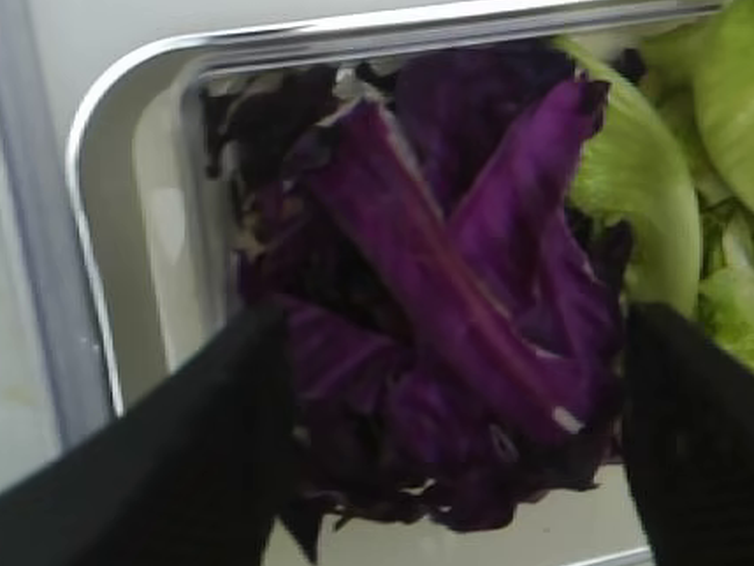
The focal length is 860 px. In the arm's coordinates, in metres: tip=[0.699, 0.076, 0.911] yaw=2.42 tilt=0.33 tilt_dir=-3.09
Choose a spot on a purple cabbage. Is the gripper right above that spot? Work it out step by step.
Purple cabbage: at (452, 227)
Where the gripper would land: (376, 247)
Gap right in the picture ~ 0.019 m
Gap up in the picture ~ 0.003 m
Picture right, in the arm's axes = (cos(yaw), sin(yaw)) = (cos(2.42), sin(2.42)) = (-0.751, 0.661)
Picture up, in the arm's axes = (-sin(yaw), cos(yaw)) = (-0.661, -0.751)
Move = gap right * picture right + gap up * picture up = 0.019 * (-0.751, 0.661) + 0.003 * (-0.661, -0.751) = (-0.016, 0.010) m
Target = tip + move = (0.699, 0.076) + (-0.016, 0.010) = (0.683, 0.086) m
Length of the move = sqrt((-0.016)**2 + 0.010**2) = 0.019 m
Lined up (within 0.02 m)? 0.019 < 0.02, so yes
